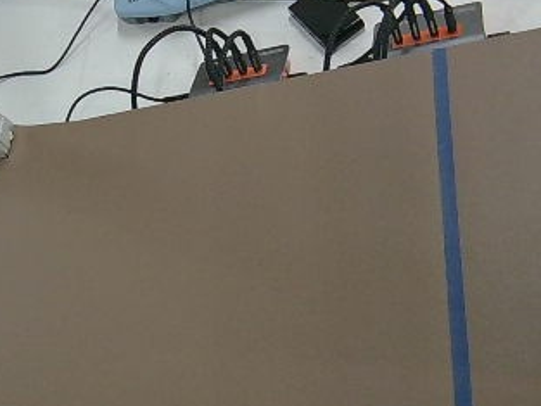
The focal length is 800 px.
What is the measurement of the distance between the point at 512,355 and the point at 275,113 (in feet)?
0.818

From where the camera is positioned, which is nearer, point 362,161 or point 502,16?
point 362,161

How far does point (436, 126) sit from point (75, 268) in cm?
29.0

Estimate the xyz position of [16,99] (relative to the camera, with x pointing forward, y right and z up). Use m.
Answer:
(0.891, -0.291, 0.119)

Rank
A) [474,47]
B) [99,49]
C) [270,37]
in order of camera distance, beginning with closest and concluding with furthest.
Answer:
[474,47], [270,37], [99,49]

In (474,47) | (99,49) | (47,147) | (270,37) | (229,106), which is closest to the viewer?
(474,47)

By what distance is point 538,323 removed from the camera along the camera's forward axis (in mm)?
482

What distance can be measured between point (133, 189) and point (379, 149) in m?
0.196

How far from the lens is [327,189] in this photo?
572 mm

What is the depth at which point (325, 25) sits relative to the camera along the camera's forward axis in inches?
30.21

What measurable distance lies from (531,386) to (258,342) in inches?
6.61

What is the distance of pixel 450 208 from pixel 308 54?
288mm

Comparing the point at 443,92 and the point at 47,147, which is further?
the point at 47,147

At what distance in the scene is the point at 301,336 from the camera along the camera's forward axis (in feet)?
1.729

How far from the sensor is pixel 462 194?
53.6 centimetres

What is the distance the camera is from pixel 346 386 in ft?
1.646

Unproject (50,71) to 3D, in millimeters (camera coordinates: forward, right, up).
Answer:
(891, -250, 150)

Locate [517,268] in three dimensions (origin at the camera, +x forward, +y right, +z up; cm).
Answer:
(50.2, 14.8, -3.9)

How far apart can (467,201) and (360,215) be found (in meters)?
0.069

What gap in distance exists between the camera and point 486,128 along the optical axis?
21.77 inches

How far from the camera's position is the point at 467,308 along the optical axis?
0.500 m

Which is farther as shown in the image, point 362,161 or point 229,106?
point 229,106

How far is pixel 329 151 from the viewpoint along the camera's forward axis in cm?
58.6
